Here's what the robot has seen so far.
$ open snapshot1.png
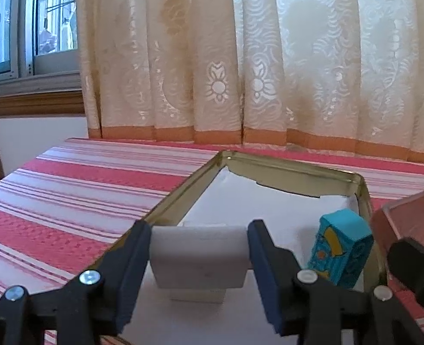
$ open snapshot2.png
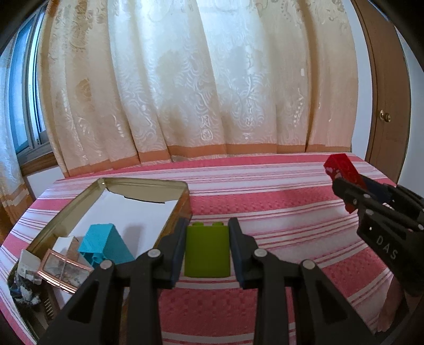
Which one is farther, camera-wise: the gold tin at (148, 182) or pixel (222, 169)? pixel (222, 169)
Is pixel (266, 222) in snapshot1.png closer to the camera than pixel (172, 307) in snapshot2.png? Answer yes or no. no
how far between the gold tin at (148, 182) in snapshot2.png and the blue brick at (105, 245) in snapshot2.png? about 15.0 cm
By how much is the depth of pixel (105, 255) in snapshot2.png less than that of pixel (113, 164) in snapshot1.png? 31.8 cm
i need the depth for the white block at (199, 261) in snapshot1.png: about 11.3 cm
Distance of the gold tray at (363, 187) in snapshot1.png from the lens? about 28.0 cm
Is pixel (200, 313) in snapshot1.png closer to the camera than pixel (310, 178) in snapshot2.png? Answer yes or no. yes
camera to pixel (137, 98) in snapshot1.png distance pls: about 50.1 cm
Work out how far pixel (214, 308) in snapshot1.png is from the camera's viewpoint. about 18.2 cm
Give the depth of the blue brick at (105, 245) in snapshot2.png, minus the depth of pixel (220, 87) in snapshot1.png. -35.8 cm
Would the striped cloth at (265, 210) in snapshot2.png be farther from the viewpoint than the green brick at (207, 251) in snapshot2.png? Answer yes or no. yes
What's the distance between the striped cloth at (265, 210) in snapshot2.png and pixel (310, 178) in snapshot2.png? about 16.6 cm
